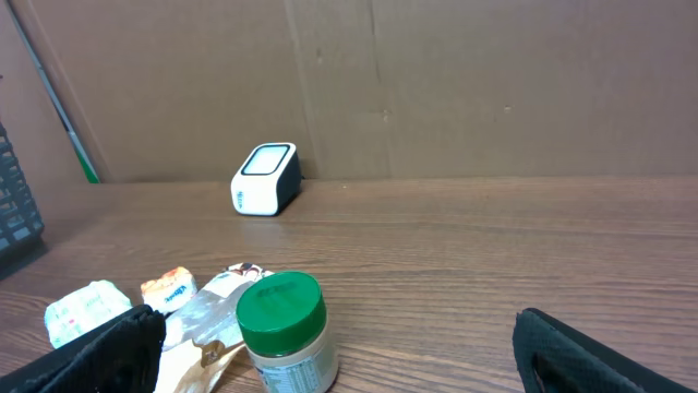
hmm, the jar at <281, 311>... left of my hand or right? Left.
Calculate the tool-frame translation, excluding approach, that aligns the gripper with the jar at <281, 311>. Left by 0.047m and down by 0.111m.
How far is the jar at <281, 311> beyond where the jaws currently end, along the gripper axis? 0.125m.
